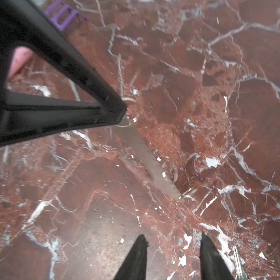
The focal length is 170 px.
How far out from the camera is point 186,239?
211 mm

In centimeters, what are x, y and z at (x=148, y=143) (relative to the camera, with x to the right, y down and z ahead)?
(1.5, 0.6, 27.2)

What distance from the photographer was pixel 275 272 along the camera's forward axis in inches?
6.64

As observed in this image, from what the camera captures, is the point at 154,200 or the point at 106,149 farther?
the point at 106,149

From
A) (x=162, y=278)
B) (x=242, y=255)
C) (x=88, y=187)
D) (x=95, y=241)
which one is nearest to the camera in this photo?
(x=242, y=255)

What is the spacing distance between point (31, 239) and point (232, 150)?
315 mm

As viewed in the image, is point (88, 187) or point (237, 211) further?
point (88, 187)

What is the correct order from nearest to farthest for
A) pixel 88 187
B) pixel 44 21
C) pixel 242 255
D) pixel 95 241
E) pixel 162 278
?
pixel 44 21, pixel 242 255, pixel 162 278, pixel 95 241, pixel 88 187

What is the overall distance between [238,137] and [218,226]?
0.119 metres

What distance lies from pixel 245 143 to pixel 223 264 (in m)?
0.202

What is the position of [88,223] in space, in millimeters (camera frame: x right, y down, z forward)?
(-69, 112, 260)

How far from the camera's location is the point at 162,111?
28.3cm

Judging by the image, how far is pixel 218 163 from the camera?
227 mm

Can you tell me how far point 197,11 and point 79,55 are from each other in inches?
13.48

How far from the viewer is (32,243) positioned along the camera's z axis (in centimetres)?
27.7

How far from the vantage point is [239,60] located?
26.9cm

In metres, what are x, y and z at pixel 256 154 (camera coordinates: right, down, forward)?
(0.162, 0.019, 0.215)

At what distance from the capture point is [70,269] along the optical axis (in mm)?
247

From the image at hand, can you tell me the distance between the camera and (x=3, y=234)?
0.298 meters

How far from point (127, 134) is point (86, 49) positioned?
20.8 cm

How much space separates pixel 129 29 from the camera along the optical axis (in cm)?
36.9

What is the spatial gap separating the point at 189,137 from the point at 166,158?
0.045m

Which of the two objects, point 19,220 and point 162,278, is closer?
point 162,278
